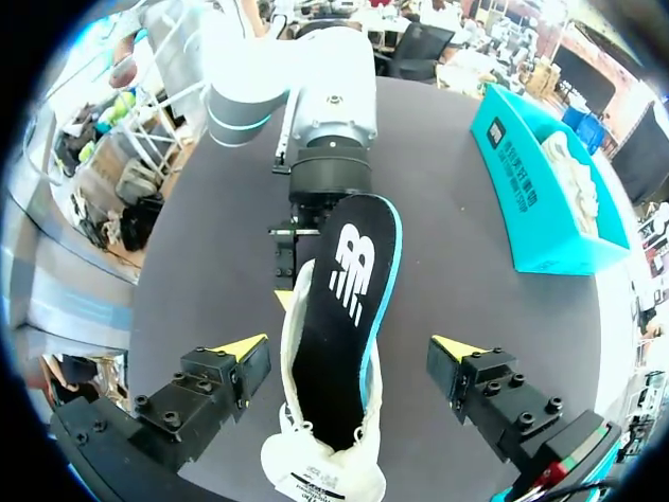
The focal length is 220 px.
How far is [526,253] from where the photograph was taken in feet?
0.792

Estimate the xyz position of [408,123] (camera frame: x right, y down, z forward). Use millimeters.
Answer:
(154, -276, 404)

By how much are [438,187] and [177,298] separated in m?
0.452

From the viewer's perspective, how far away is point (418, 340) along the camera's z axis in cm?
24.3

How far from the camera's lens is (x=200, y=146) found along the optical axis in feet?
1.360

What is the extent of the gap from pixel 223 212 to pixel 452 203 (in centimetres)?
37.1

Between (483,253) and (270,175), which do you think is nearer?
(483,253)

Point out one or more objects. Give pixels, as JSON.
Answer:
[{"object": "insole", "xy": [348, 300]}]

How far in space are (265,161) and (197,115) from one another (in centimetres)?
46.7

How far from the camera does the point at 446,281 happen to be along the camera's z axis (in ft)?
0.885

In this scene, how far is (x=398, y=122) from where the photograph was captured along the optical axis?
0.405 meters

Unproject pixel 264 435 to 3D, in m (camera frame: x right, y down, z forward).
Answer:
(-0.094, 0.231, 0.200)

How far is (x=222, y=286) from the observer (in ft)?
0.924

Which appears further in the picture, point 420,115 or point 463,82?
point 463,82

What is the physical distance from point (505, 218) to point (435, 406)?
317 millimetres

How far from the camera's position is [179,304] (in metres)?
0.273

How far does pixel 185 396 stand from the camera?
49mm

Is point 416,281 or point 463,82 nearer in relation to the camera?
point 416,281
